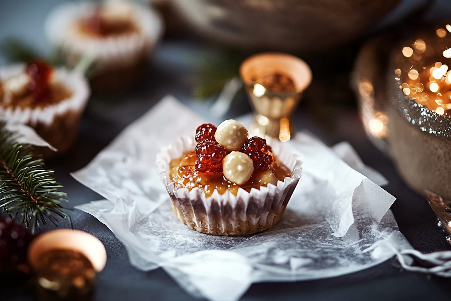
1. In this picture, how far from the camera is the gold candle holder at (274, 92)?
336 mm.
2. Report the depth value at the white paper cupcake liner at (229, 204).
284 mm.
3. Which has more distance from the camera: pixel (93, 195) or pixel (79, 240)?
Pixel (93, 195).
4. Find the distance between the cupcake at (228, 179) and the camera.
286 mm.
